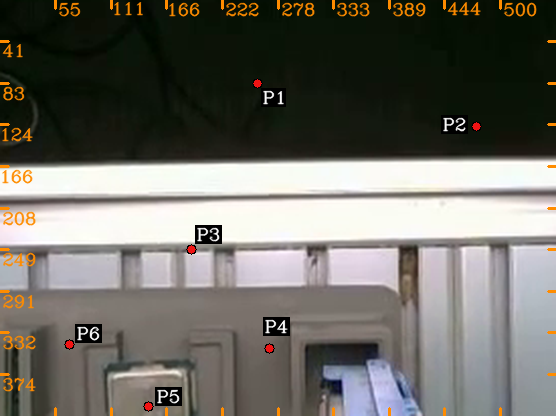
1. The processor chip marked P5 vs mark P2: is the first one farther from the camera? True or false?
false
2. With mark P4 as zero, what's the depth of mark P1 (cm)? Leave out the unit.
85.7
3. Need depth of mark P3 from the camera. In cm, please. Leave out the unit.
34.9
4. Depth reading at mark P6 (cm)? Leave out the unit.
33.6
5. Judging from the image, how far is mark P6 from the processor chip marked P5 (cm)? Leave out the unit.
4.3
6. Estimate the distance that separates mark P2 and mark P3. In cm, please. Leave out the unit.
91.2
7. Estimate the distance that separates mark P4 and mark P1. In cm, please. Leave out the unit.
89.0
